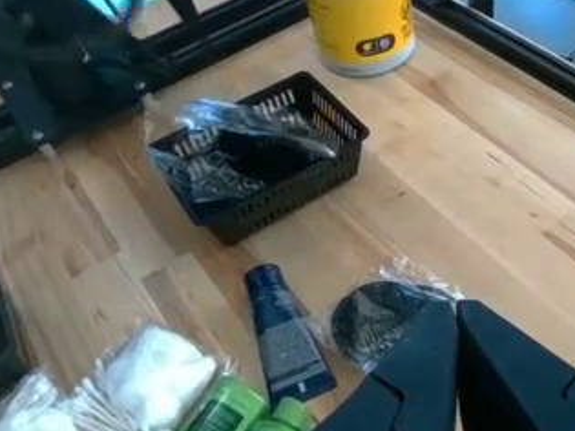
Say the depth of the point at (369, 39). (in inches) ~22.9 in.
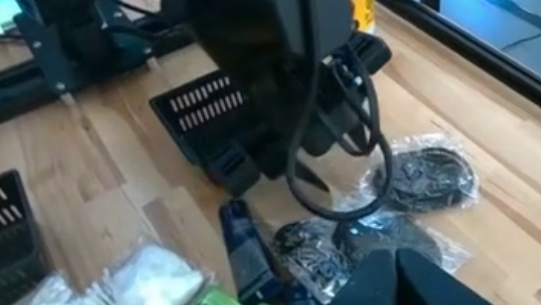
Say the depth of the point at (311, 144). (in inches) ~14.5 in.
